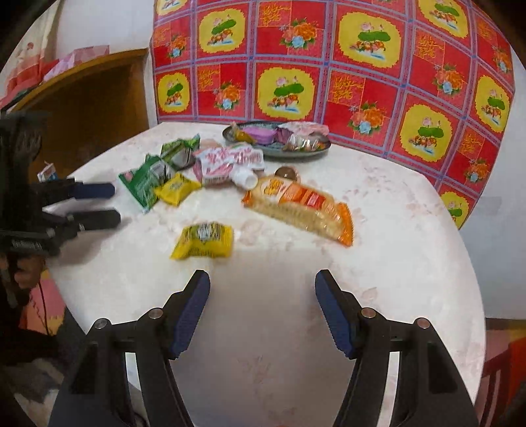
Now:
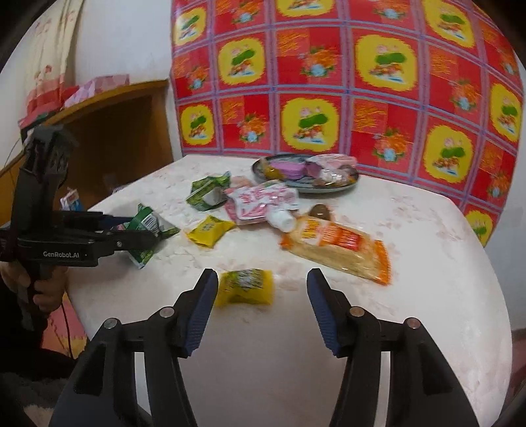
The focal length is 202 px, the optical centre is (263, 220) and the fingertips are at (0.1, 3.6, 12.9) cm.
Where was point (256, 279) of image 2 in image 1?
[215, 232]
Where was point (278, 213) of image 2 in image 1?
[242, 172]
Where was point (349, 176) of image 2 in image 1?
[319, 142]
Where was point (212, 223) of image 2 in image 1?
[180, 183]
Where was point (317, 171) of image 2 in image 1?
[287, 137]
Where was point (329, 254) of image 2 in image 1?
[290, 212]
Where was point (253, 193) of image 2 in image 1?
[219, 153]
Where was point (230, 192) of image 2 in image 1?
[198, 153]
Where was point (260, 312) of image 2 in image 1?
[218, 265]
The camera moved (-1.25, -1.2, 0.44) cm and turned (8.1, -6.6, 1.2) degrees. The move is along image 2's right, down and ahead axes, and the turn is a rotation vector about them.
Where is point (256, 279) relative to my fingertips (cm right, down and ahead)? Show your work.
Match in image 1: (215, 232)
Lens distortion: small
Corrected for the turn = (215, 232) rotated by (-8.1, 6.6, -1.2) degrees = (239, 261)
Parallax in y = 261 - 279 = -18 px
Pixels from centre = 261 - 220 = 41 px
Depth = (focal length × move down - pixels from centre × move ahead) / parallax = (202 × (-1.2) - 41 × 0.44) / (-18) = (-242.4 - 18.04) / (-18) = -260.44 / (-18) = 14.5 cm
Right of the camera = (x - centre x) × depth / focal length = (256 - 263) × 14.5 / 202 = -0.5 cm
Down from the camera = (y - centre y) × depth / focal length = (279 - 220) × 14.5 / 202 = 4.2 cm
Offset = (right, down, depth) - fingertips = (-0.5, 4.2, 14.5) - (0.1, 3.6, 12.9) = (-0.6, 0.6, 1.6) cm
Between the fingers? maybe
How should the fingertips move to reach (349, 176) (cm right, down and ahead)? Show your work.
Match in image 1: (319, 142)
Lens distortion: small
Corrected for the turn = (319, 142) rotated by (-8.1, 6.6, -1.2) degrees = (341, 170)
Parallax in x = 341 - 349 = -8 px, too small to triangulate
Depth ≈ 26.0 cm
Right of the camera ≈ 12.0 cm
Down from the camera ≈ -6.2 cm
Offset = (right, down, depth) - fingertips = (12.0, -6.2, 26.0) - (0.1, 3.6, 12.9) = (11.9, -9.8, 13.1) cm
Between the fingers? no
